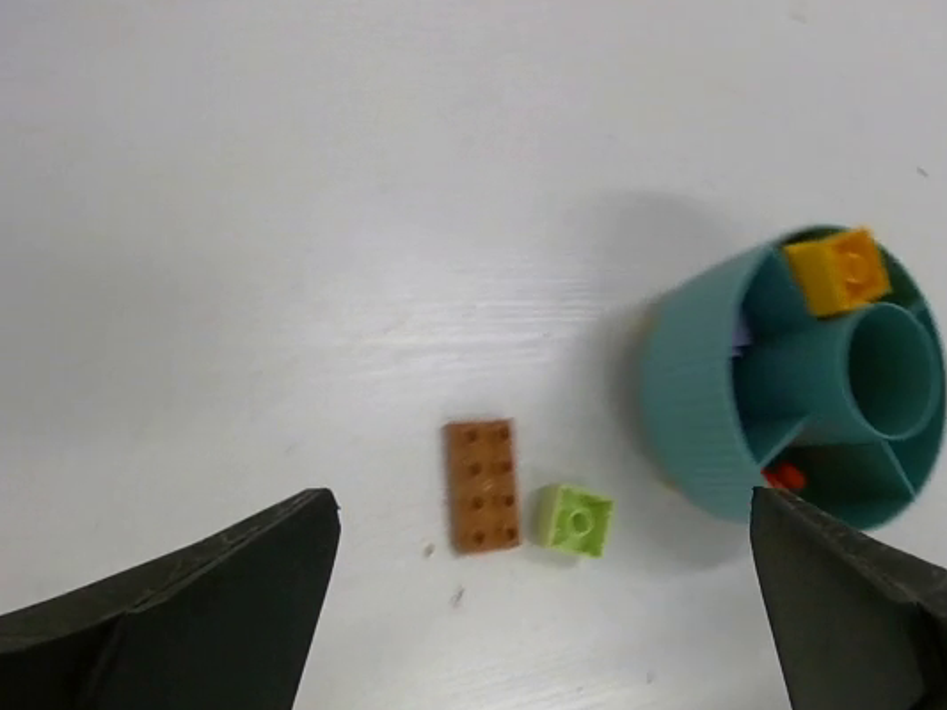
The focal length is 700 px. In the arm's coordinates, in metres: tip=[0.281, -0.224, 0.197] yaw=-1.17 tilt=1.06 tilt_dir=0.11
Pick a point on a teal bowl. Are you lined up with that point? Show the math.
Teal bowl: at (839, 398)
Going straight down, the gripper lands at: (367, 501)
Offset right in the picture ≈ 0.177 m
Offset up in the picture ≈ 0.042 m
Picture right, in the arm's axes = (cos(yaw), sin(yaw)) = (cos(-1.17), sin(-1.17)) = (0.390, -0.921)
Picture up, in the arm's axes = (-sin(yaw), cos(yaw)) = (0.921, 0.390)
Move = offset right · picture right + offset up · picture up = 0.177 · (0.390, -0.921) + 0.042 · (0.921, 0.390) = (0.108, -0.147) m
Goal = tip + move = (0.281, -0.224) + (0.108, -0.147) = (0.389, -0.371) m
Distance to move = √(0.108² + (-0.147)²) = 0.182 m
Lined up (within 0.02 m)? 0.182 ≥ 0.02, so no
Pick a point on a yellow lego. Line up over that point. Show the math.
Yellow lego: at (839, 267)
Going straight down, the gripper lands at: (367, 501)
Offset right in the picture ≈ 0.183 m
Offset up in the picture ≈ 0.102 m
Picture right, in the arm's axes = (cos(yaw), sin(yaw)) = (cos(-1.17), sin(-1.17)) = (0.390, -0.921)
Picture up, in the arm's axes = (-sin(yaw), cos(yaw)) = (0.921, 0.390)
Move = offset right · picture right + offset up · picture up = 0.183 · (0.390, -0.921) + 0.102 · (0.921, 0.390) = (0.165, -0.129) m
Goal = tip + move = (0.281, -0.224) + (0.165, -0.129) = (0.446, -0.353) m
Distance to move = √(0.165² + (-0.129)²) = 0.209 m
Lined up already (within 0.02 m)? 0.209 ≥ 0.02, so no
